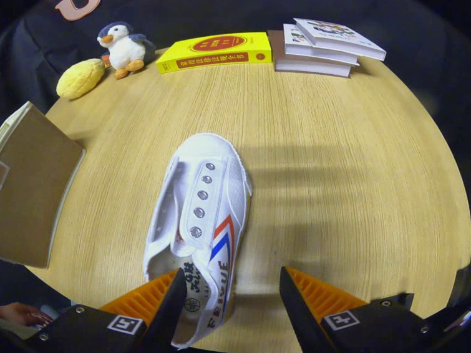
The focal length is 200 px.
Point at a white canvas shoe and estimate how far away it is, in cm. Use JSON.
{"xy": [201, 226], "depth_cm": 15.9}
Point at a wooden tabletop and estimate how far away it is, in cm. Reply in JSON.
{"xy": [335, 163], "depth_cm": 22.2}
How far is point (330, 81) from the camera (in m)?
0.295
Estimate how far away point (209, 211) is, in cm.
16.6
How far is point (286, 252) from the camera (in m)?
0.191
